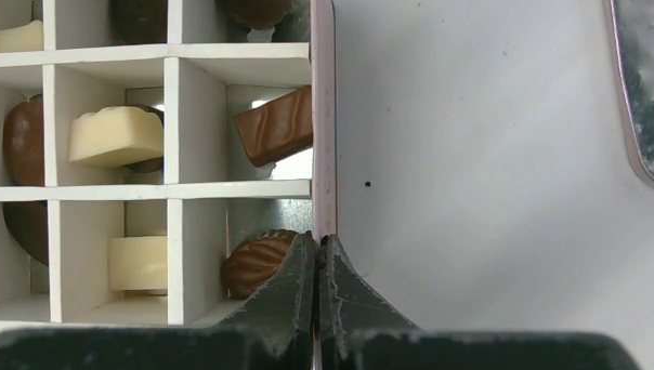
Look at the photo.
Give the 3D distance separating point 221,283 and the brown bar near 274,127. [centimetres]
6.6 centimetres.

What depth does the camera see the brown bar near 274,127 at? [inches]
6.7 inches.

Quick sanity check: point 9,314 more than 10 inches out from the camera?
No.

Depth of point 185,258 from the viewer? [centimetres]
15.3 centimetres.

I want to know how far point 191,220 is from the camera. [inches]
6.2 inches.

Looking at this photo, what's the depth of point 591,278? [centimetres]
21.1 centimetres.

